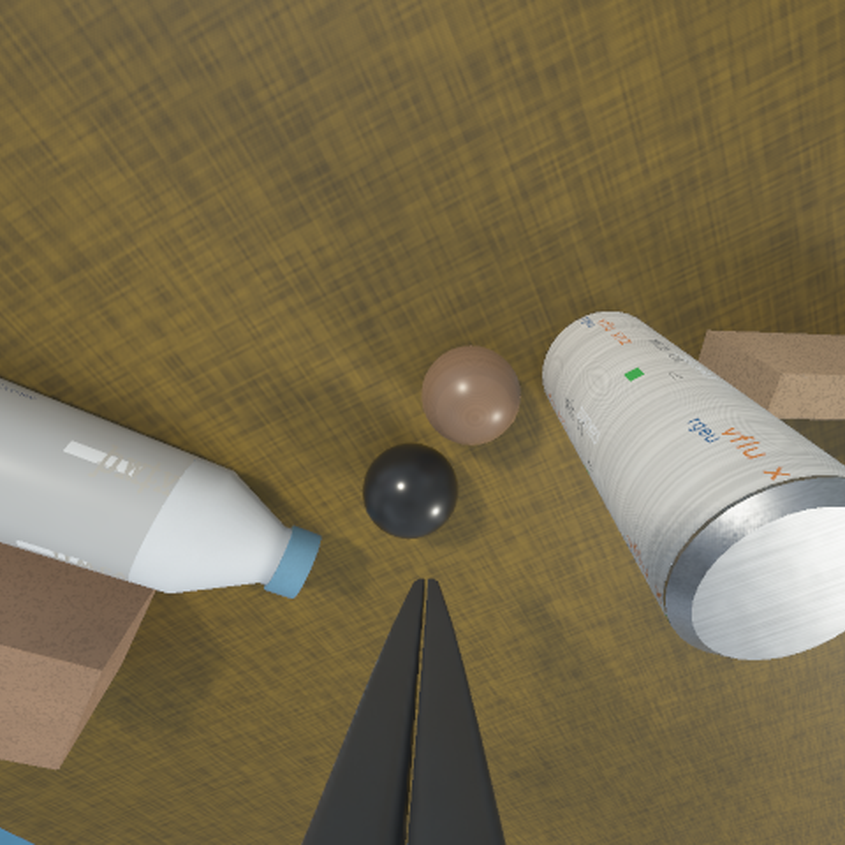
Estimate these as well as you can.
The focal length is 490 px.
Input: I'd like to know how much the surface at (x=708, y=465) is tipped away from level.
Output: around 90 deg
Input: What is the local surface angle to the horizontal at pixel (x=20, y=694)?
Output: around 0 deg
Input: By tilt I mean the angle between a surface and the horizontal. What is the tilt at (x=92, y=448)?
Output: around 75 deg
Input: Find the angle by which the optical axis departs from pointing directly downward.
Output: around 28 deg
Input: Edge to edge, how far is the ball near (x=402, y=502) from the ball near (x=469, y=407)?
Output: around 11 millimetres
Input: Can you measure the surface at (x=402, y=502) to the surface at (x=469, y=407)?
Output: around 50 millimetres
